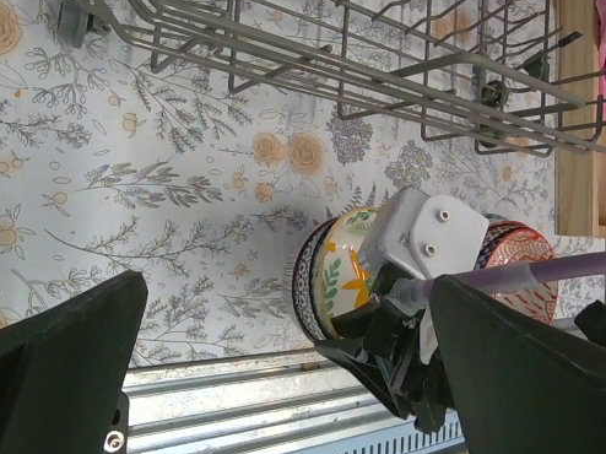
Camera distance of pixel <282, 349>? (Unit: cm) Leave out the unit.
43.5

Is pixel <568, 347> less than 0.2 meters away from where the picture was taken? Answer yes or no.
yes

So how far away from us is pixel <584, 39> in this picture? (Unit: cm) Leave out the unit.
66.4

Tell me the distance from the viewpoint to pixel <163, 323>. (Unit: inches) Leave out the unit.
14.7

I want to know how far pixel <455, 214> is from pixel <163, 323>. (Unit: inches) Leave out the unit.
9.8

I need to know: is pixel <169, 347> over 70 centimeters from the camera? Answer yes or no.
no

